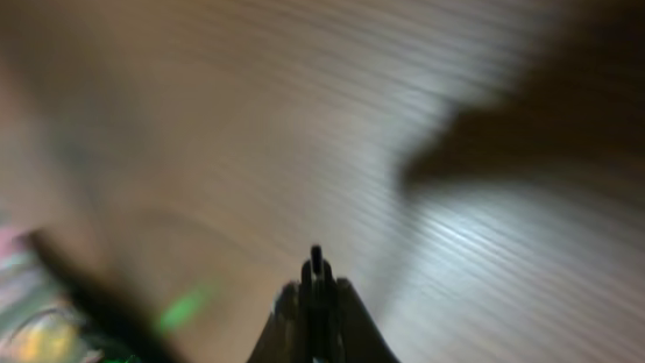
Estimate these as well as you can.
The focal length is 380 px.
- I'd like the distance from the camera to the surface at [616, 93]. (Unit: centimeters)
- 7.6 cm
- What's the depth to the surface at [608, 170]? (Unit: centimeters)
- 8.4 cm
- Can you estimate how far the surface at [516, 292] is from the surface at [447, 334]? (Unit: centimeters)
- 3.3 cm
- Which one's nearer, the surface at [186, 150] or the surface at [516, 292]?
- the surface at [516, 292]
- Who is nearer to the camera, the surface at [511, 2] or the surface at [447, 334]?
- the surface at [511, 2]
